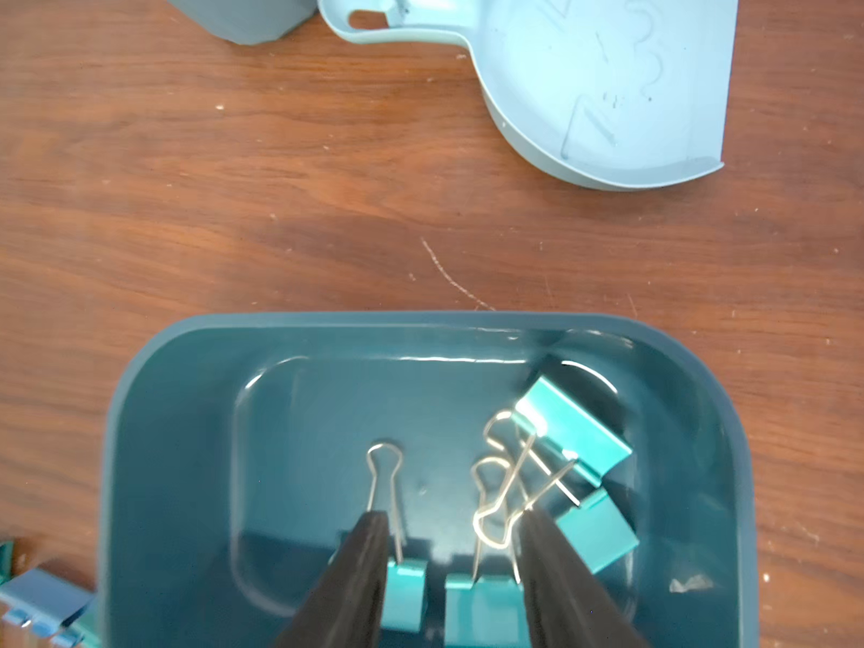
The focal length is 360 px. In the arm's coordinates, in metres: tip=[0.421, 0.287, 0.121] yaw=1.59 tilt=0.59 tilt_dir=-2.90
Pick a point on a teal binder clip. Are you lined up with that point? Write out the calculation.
Teal binder clip: pixel (405, 572)
Going straight down, the gripper lands at: (461, 450)
Offset right in the image ≈ -0.028 m
Offset up in the image ≈ -0.055 m
Image right, in the arm's axes = (cos(yaw), sin(yaw)) = (cos(1.59), sin(1.59)) = (-0.019, 1.000)
Image up, in the arm's axes = (-sin(yaw), cos(yaw)) = (-1.000, -0.019)
Move = offset right × image right + offset up × image up = -0.028 × (-0.019, 1.000) + (-0.055) × (-1.000, -0.019) = (0.056, -0.027) m
Goal = tip + move = (0.421, 0.287) + (0.056, -0.027) = (0.477, 0.260) m
Length of the move = √(0.056² + (-0.027)²) = 0.062 m
Lined up (within 0.02 m)? 0.062 ≥ 0.02, so no
